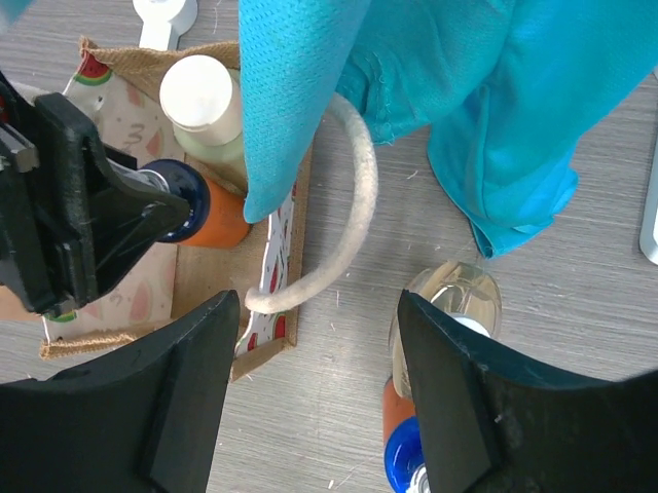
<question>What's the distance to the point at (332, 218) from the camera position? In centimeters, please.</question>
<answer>38.9cm</answer>
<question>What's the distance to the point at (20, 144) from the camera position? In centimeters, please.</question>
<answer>12.6cm</answer>
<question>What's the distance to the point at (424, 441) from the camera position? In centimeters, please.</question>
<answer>11.6cm</answer>
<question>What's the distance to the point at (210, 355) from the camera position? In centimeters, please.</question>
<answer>11.4cm</answer>
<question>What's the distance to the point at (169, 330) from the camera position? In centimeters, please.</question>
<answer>10.4cm</answer>
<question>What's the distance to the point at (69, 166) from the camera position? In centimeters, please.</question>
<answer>13.8cm</answer>
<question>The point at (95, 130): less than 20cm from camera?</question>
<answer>yes</answer>
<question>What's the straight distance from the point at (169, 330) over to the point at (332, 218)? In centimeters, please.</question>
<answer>29.3cm</answer>
